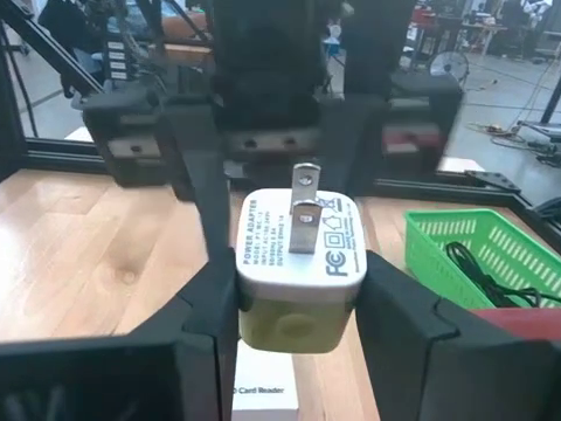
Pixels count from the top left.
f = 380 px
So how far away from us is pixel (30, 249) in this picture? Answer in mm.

Maybe 371 mm.

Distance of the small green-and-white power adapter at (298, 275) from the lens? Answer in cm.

Somewhere near 8.9 cm.

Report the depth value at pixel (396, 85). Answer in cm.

The camera is 17.8 cm from pixel (396, 85).

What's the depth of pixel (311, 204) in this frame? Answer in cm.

Roughly 8.9 cm.

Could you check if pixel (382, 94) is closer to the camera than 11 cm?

no

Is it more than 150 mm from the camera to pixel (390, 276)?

no

